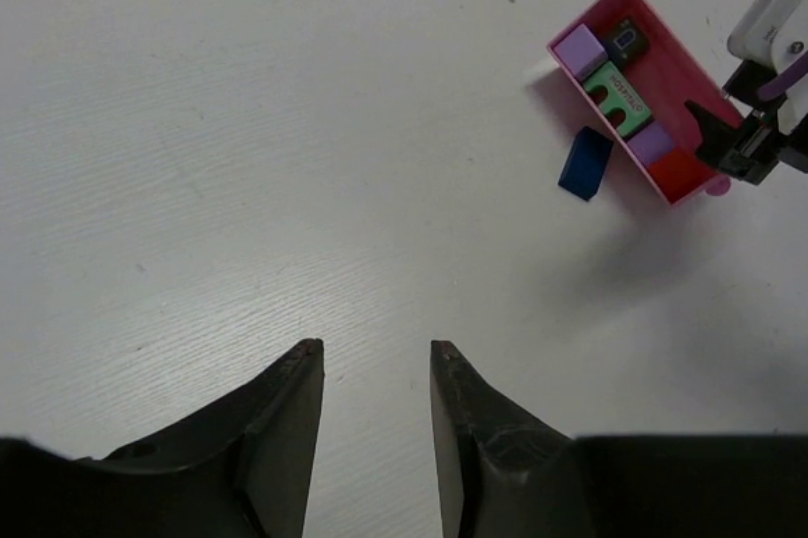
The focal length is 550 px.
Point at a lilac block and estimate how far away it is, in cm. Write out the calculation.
Position in the image: (652, 142)
Opposite edges: (636, 156), (666, 132)
Apparent size = √((666 - 636)² + (156 - 132)²) = 38 px
Real size ≈ 3.3 cm
Depth = focal length × real size / apparent size = 550 × 3.3 / 38 = 47.8 cm
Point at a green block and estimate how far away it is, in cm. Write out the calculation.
Position in the image: (613, 93)
Opposite edges: (597, 72), (639, 128)
Apparent size = √((639 - 597)² + (128 - 72)²) = 70 px
Real size ≈ 5.9 cm
Depth = focal length × real size / apparent size = 550 × 5.9 / 70 = 46.4 cm
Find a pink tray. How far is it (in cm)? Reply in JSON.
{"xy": [665, 77], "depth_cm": 45.4}
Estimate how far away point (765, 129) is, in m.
0.297
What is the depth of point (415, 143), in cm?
42.8
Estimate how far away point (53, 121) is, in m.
0.359
